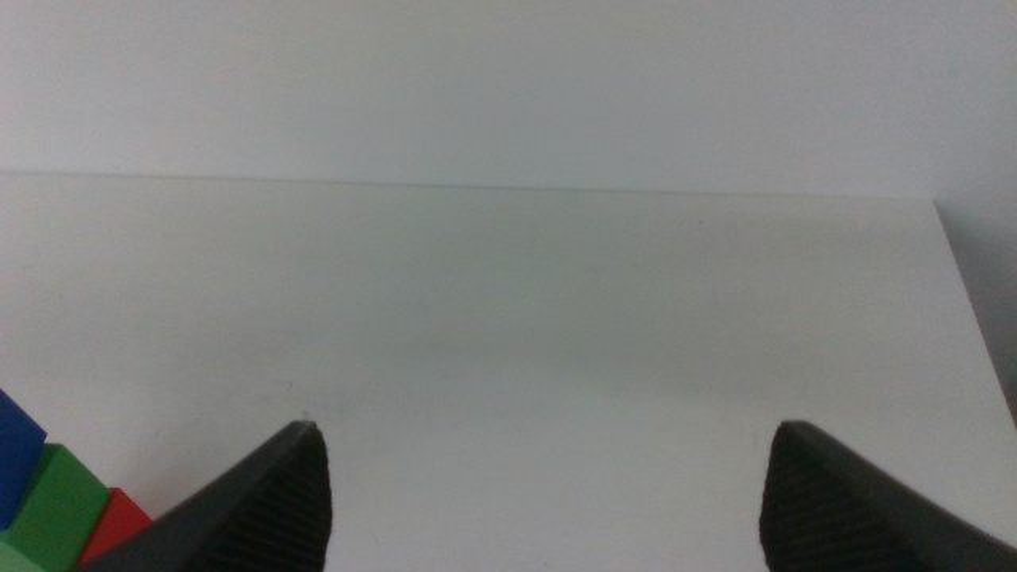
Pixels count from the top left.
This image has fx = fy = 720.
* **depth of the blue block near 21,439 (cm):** 33
